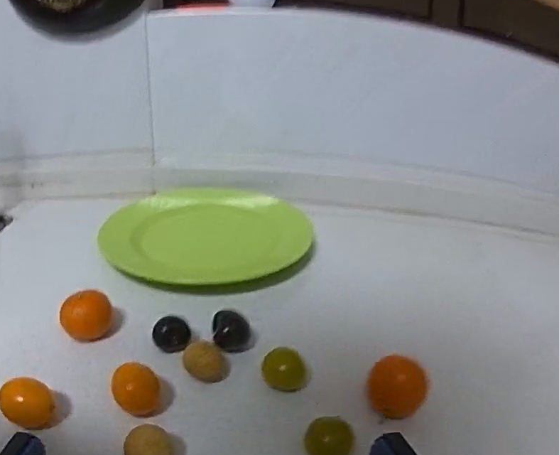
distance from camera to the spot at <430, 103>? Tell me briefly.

Somewhere near 52.3 centimeters.

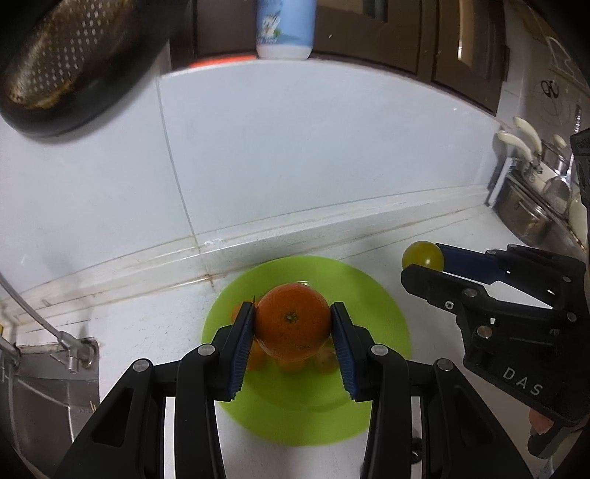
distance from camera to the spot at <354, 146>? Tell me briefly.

Somewhere near 24.5 centimeters.

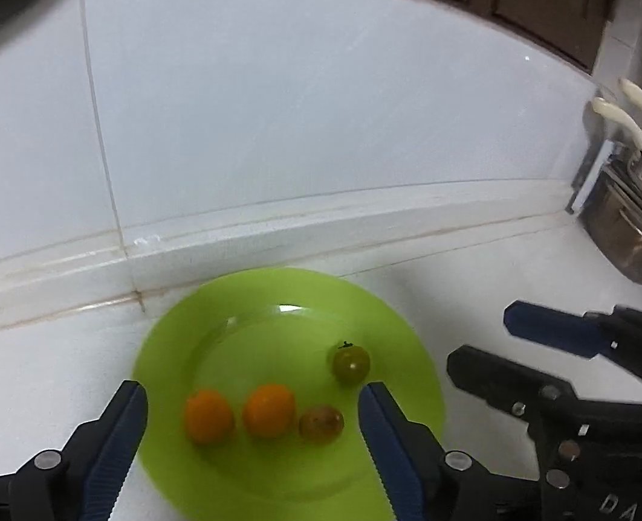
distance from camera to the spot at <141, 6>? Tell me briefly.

Somewhere near 15.7 centimeters.

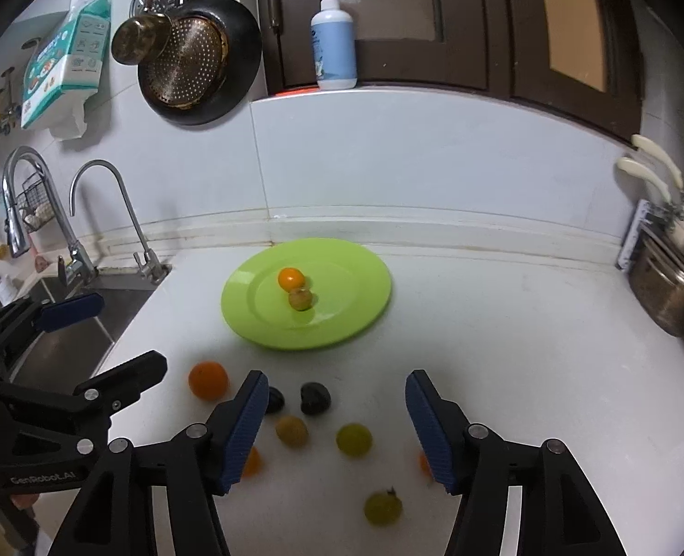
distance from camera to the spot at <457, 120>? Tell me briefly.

Somewhere near 33.5 centimeters.

